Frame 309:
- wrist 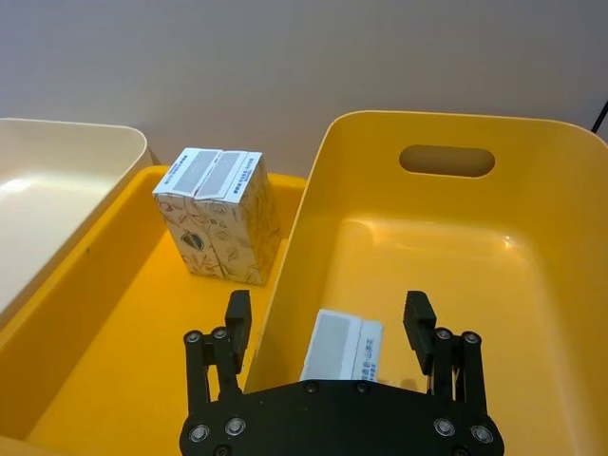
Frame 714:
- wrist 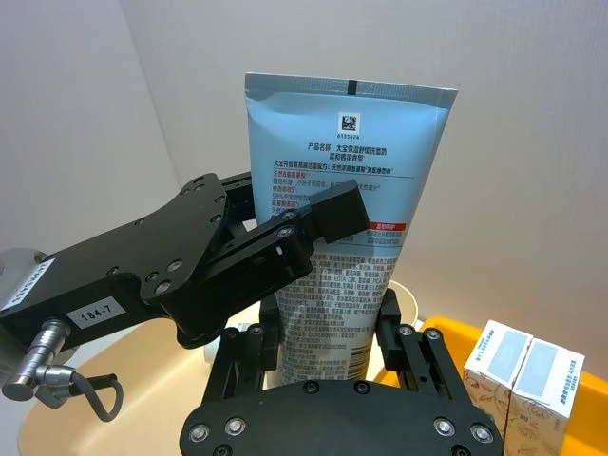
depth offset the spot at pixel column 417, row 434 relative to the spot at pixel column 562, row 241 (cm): -21.0
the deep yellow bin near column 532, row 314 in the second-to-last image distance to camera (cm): 30.3
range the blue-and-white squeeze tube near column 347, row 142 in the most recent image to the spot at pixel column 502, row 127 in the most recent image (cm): 23.6
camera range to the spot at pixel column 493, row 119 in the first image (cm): 29.9
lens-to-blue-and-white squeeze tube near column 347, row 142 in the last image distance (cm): 13.4
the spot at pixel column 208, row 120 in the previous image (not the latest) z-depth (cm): 36.9
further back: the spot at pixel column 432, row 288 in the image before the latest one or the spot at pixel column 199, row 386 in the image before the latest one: spot at pixel column 432, row 288 in the image before the latest one
